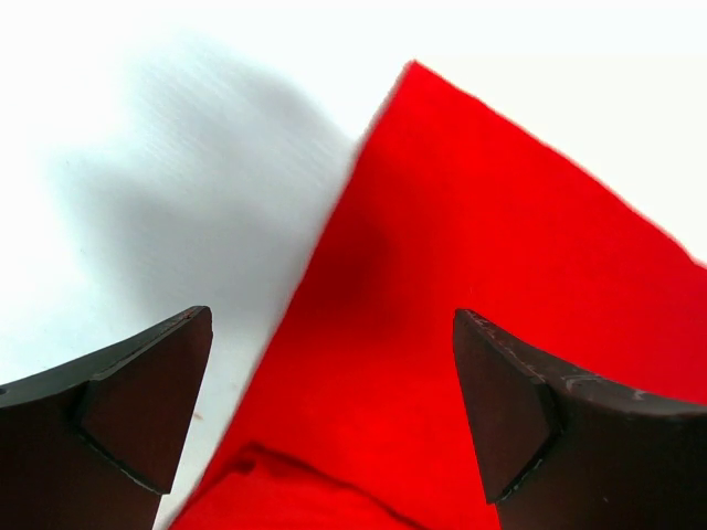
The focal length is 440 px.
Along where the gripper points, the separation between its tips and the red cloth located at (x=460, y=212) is 6.4 centimetres.
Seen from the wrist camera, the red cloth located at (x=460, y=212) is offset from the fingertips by 5.7 centimetres right.
